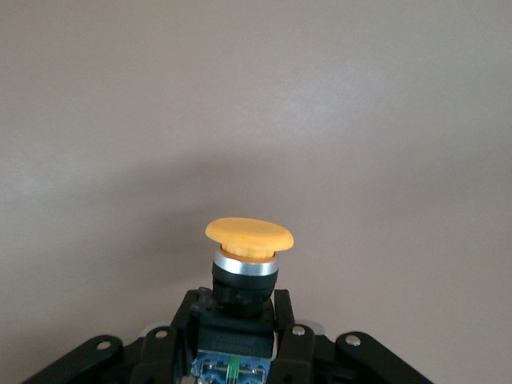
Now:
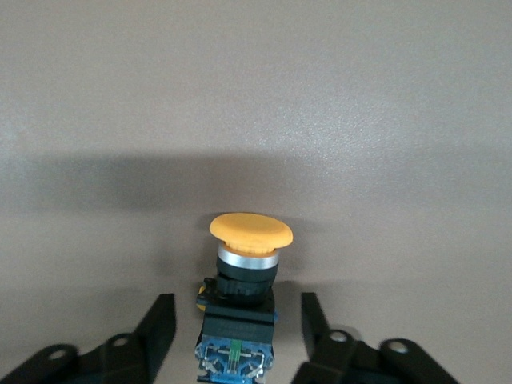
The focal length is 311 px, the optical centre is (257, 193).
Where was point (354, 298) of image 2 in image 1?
[333, 205]
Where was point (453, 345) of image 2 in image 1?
[386, 216]
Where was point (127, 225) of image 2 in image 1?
[220, 196]
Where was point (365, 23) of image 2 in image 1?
[306, 77]
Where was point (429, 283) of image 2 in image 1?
[367, 189]
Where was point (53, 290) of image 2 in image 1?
[194, 235]
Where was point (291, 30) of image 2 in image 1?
[273, 89]
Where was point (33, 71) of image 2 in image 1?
[163, 138]
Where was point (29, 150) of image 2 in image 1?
[169, 174]
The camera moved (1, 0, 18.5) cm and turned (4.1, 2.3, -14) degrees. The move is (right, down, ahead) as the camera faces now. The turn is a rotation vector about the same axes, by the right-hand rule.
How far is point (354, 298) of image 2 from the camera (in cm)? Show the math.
In image 1: (333, 205)
Lens distortion: small
Corrected for the turn = (333, 205) rotated by (-4.1, -2.3, 14) degrees = (313, 244)
Disparity in y = 244 − 298 = -54 px
Pixels from centre = 244 − 193 = 51 px
Depth = (focal length × move down − pixels from centre × move ahead) / disparity = (311 × 0 − 51 × 18.5) / (-54) = (0 − 943.5) / (-54) = -943.5 / (-54) = 17.5 cm
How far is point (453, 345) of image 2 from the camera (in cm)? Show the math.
In image 1: (386, 216)
Lens distortion: small
Corrected for the turn = (386, 216) rotated by (-4.1, -2.3, 14) degrees = (361, 267)
Disparity in x = 361 − 453 = -92 px
Pixels from centre = 361 − 257 = 104 px
Depth = (focal length × move right − pixels from centre × move ahead) / disparity = (311 × 1 − 104 × 18.5) / (-92) = (311 − 1924) / (-92) = -1613 / (-92) = 17.5 cm
